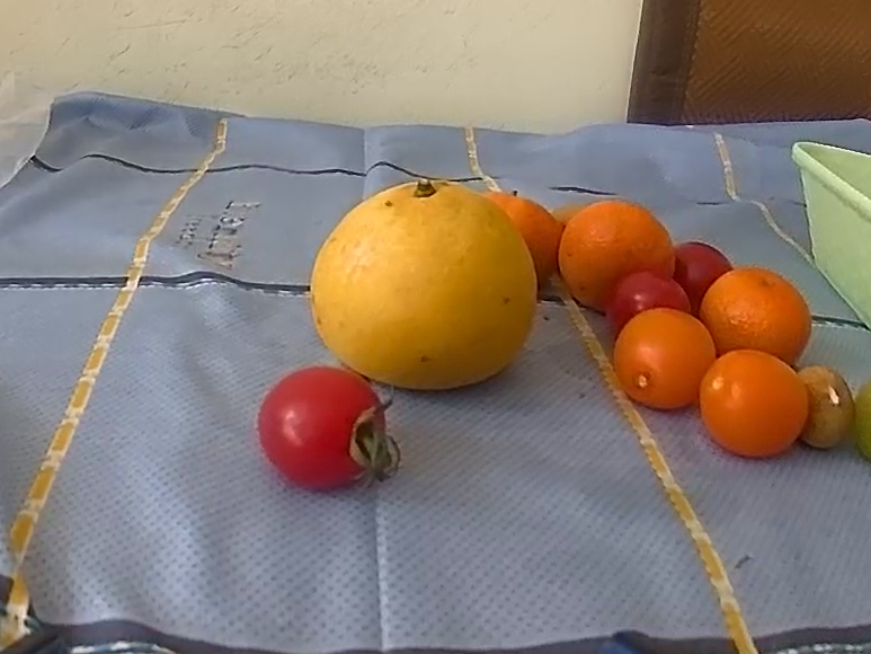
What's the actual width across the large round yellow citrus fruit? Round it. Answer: about 0.06 metres
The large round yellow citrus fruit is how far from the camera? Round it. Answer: about 0.21 metres
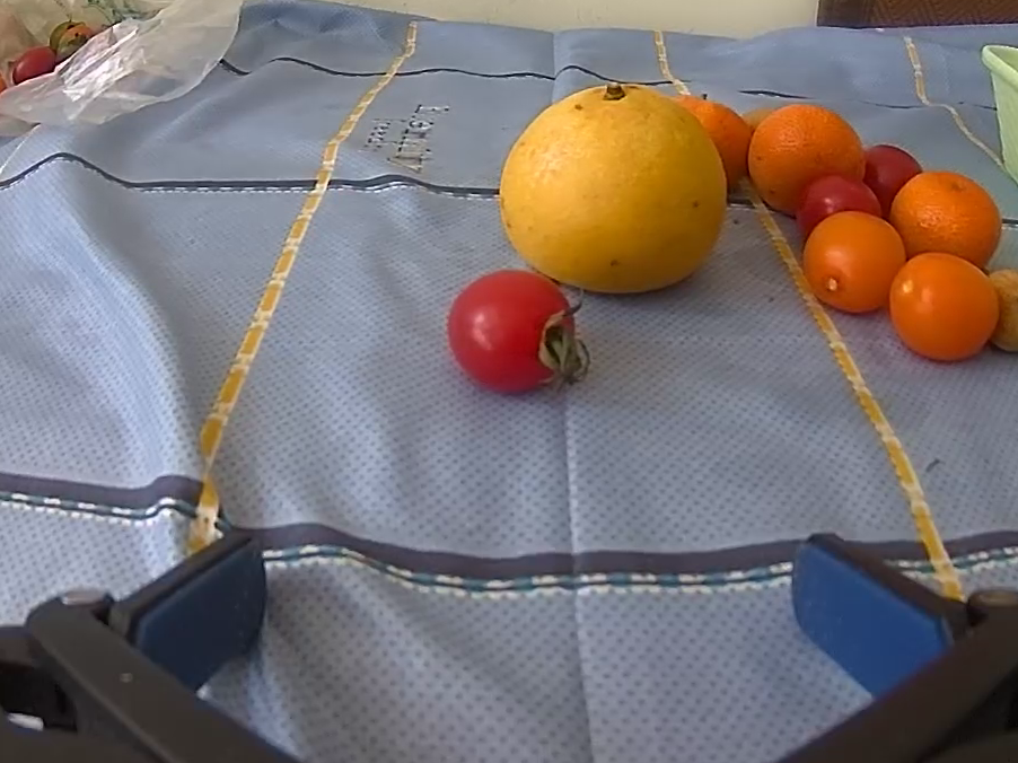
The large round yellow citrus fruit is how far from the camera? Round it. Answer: about 0.21 metres
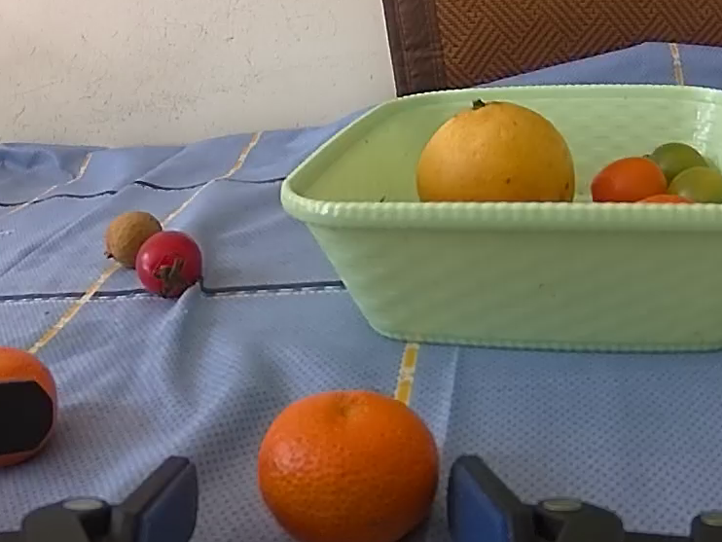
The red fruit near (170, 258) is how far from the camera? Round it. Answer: about 0.29 metres
